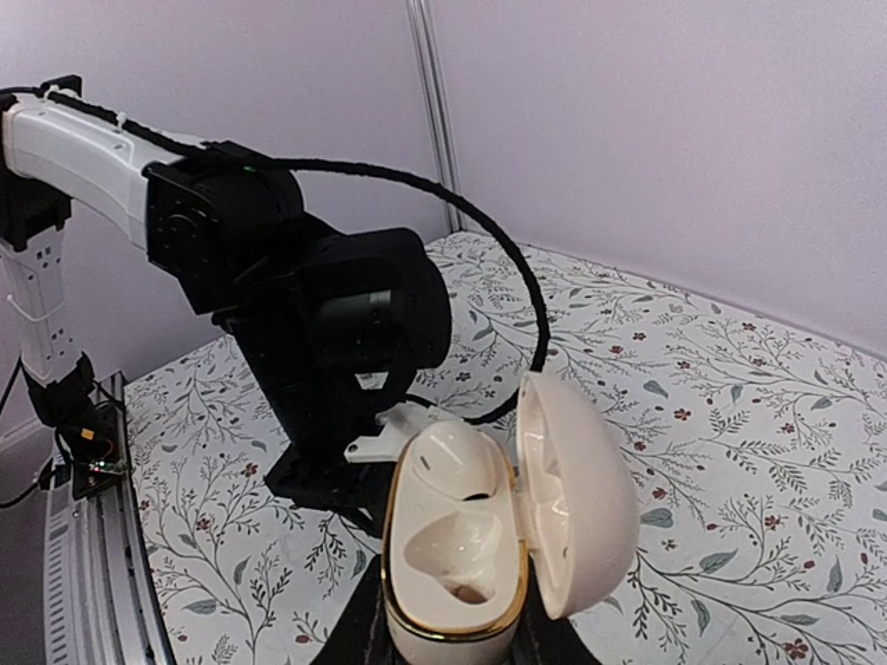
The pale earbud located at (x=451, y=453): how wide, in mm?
17 millimetres.
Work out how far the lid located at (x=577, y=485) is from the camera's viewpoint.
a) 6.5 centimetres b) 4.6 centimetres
a) 6.5 centimetres
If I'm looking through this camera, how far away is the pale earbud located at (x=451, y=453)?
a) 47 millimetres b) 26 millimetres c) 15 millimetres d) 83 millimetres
d) 83 millimetres
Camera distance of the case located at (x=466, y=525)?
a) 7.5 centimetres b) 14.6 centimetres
a) 7.5 centimetres
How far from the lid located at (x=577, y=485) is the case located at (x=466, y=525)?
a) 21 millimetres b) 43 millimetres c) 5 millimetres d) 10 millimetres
a) 21 millimetres
